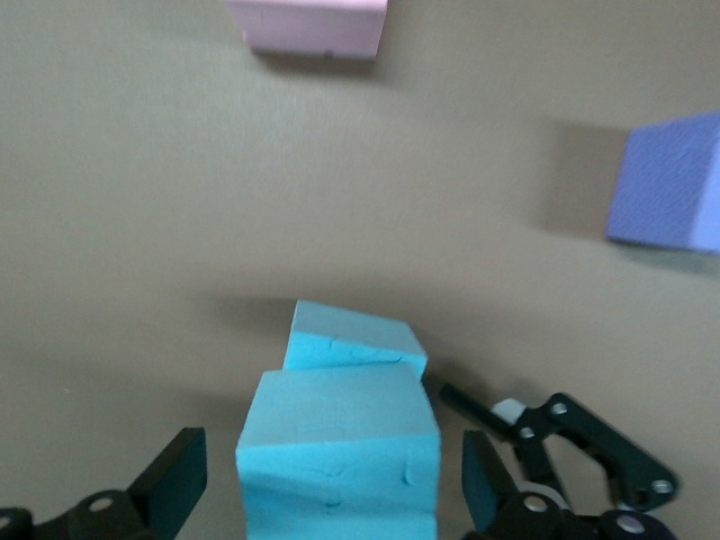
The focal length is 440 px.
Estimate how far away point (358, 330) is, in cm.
20.2
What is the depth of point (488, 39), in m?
0.22
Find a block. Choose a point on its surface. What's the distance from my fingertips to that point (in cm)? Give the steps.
Where the fingertips would meet: at (336, 439), depth ≈ 16.4 cm
Block: at (666, 203), depth ≈ 20.1 cm
Forward = object depth - fingertip depth = 20.1 - 16.4 = 3.7 cm
Right of the fingertips ≈ 15.1 cm
Down from the fingertips ≈ -9.6 cm
Distance = sqrt(forward^2 + right^2 + down^2) = sqrt(3.7^2 + 15.1^2 + (-9.6)^2) = 18.3 cm
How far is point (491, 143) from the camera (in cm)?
22.8
